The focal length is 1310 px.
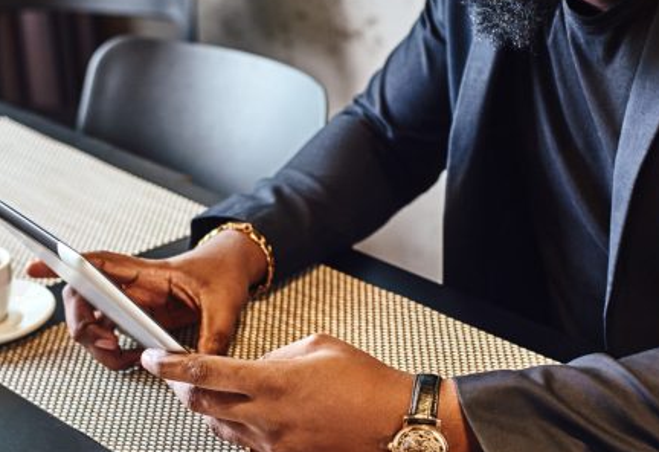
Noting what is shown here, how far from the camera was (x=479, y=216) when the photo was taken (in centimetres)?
154

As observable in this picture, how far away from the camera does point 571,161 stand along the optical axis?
144cm

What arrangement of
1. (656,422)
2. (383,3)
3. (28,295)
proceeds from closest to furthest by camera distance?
(656,422)
(28,295)
(383,3)

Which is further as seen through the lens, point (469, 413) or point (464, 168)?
point (464, 168)

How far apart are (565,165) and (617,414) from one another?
1.58 ft

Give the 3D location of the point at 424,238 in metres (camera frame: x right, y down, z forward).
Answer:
(0.20, 0.03, 2.70)

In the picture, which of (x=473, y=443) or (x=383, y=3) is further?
(x=383, y=3)

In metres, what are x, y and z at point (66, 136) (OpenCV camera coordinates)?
(-0.35, -0.12, 1.75)

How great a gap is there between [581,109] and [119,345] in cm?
57

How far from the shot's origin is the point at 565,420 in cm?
101

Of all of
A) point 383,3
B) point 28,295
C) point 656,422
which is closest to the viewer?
point 656,422

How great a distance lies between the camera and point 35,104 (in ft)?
10.6

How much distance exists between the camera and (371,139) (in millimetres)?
1544

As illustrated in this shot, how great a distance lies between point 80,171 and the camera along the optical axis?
1.63m

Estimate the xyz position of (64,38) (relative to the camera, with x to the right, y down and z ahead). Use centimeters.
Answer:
(-65, -46, 325)

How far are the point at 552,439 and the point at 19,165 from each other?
2.91ft

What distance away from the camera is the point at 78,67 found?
3.30m

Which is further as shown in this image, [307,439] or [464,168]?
[464,168]

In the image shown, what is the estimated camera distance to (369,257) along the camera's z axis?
56.1 inches

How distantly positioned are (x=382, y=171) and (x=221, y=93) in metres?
0.42

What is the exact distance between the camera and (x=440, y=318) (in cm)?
125

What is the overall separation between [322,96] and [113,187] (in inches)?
12.1

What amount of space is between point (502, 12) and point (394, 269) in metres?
0.29
